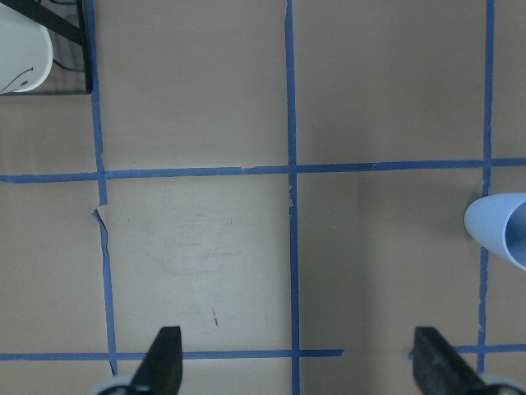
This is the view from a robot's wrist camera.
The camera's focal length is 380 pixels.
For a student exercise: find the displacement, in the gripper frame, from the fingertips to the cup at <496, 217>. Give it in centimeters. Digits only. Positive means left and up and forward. -22.4, 1.2, 23.7
